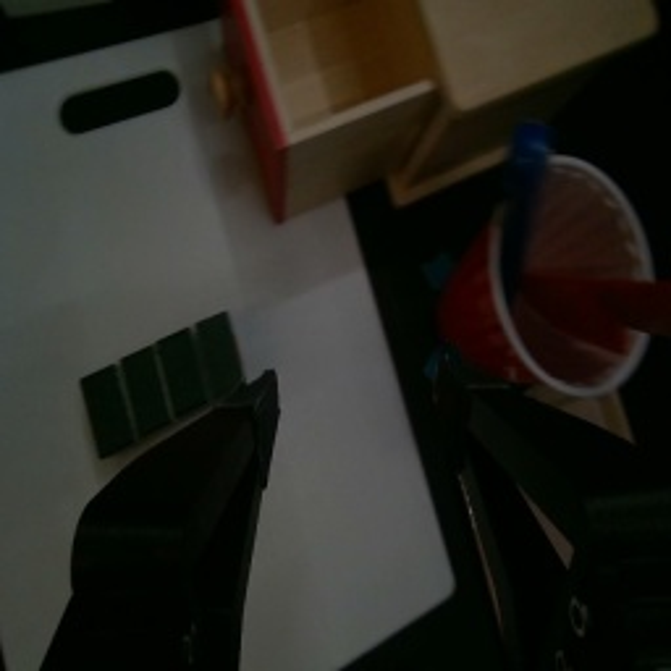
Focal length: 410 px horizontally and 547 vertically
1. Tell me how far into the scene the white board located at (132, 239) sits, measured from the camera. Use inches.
~10.8 inches.
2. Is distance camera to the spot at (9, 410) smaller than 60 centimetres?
Yes.
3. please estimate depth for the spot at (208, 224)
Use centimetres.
~28.5 centimetres.
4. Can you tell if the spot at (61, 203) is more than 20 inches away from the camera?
No.
